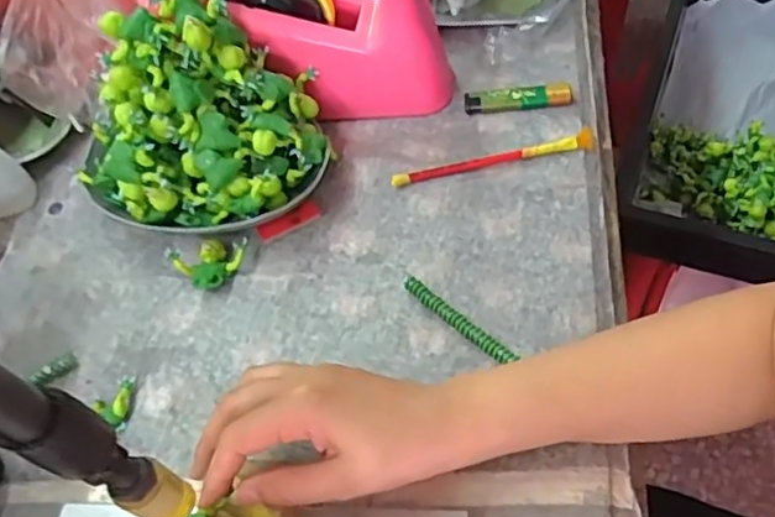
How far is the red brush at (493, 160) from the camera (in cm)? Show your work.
Opposite edges: (394, 186), (594, 136)
True span across the line of sight ≈ 14.8 cm
Span in the image = √((594 - 394)² + (186 - 136)²) = 206 px
Focal length ≈ 720 px
Distance from the camera = focal length · true span / span in the image = 720 · 14.8 / 206 = 51.7 cm
